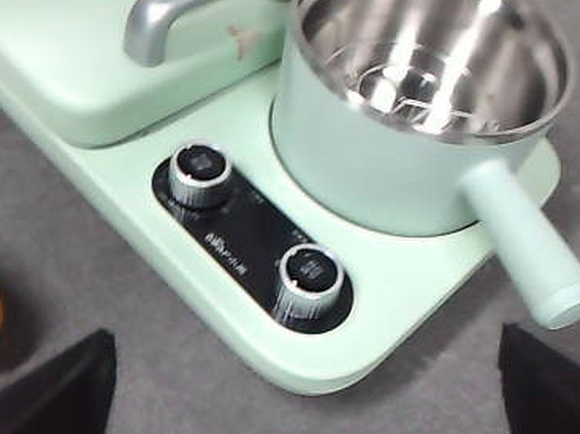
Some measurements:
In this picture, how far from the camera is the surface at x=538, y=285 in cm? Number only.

31.8

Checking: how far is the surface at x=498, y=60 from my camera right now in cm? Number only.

41.3

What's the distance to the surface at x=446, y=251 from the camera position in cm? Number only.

40.1

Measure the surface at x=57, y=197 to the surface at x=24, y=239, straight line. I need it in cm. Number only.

3.5

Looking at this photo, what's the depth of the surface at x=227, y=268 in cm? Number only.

36.7

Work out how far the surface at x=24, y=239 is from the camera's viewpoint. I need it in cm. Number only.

42.0

